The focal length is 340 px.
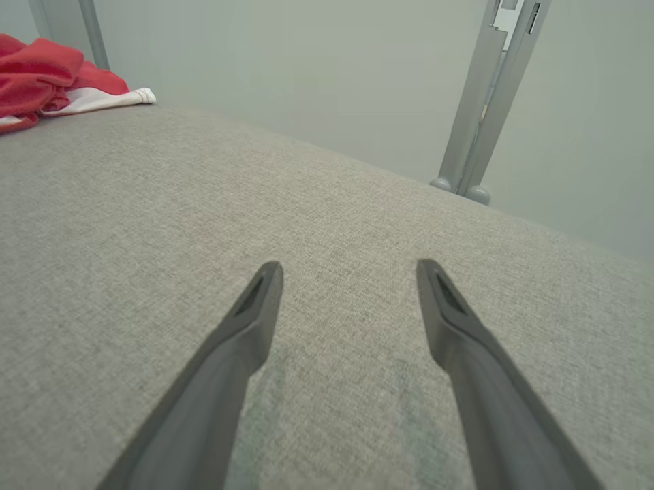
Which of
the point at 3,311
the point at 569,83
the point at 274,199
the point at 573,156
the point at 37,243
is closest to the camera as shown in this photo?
the point at 3,311

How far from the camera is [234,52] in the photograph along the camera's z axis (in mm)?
688

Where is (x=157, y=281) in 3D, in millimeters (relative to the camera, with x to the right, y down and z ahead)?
(-76, 16, 151)

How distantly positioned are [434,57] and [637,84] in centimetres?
26.2

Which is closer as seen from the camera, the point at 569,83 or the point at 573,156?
the point at 569,83

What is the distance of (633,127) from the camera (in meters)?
0.41

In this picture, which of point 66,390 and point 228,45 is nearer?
point 66,390

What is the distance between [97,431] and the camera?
101mm

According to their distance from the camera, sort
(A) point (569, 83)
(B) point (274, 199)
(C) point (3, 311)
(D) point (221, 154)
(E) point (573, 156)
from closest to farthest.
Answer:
(C) point (3, 311)
(B) point (274, 199)
(D) point (221, 154)
(A) point (569, 83)
(E) point (573, 156)

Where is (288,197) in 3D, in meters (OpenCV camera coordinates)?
(-0.025, -0.032, 0.223)

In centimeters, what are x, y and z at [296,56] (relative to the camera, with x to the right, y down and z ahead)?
(-5.6, -34.9, 61.7)

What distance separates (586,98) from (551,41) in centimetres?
8.8

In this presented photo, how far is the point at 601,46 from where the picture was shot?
1.285ft

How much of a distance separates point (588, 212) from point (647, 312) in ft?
1.31

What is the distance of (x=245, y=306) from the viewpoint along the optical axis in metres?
0.09

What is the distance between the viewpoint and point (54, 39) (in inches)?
32.44

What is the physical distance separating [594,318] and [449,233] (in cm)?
8.6

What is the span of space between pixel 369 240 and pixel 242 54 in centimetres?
65.7

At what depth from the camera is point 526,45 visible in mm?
434

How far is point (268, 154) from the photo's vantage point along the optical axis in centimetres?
28.5

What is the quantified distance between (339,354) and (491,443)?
0.07 m

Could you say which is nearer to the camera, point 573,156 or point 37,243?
point 37,243

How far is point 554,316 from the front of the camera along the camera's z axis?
0.16m
